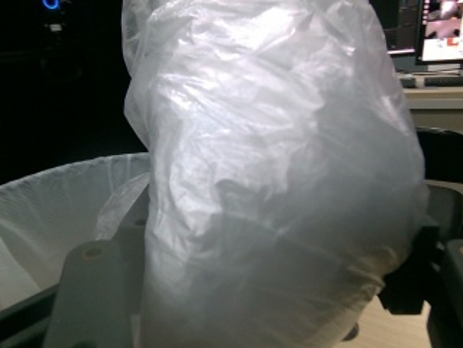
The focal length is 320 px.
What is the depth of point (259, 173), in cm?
6.2
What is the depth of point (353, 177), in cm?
6.4
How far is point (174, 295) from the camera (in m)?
0.062
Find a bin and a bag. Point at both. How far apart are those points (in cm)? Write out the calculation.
Bin: at (38, 210), depth ≈ 31.1 cm
Bag: at (268, 181), depth ≈ 6.1 cm
Offset in the image plane ≈ 20.6 cm
Depth offset = 31.1 − 6.1 = 25.0 cm
Distance = √(offset in the image plane² + depth offset²) = √(20.6² + 25.0²) = 32.4 cm
